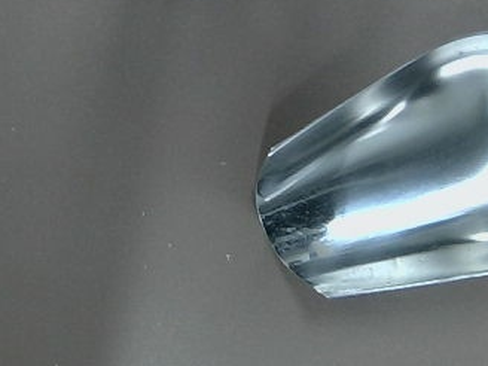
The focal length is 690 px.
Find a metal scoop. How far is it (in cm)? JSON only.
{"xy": [450, 162], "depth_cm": 29.6}
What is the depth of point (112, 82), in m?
0.322
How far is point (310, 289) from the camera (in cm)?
31.8
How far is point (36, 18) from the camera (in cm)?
32.3
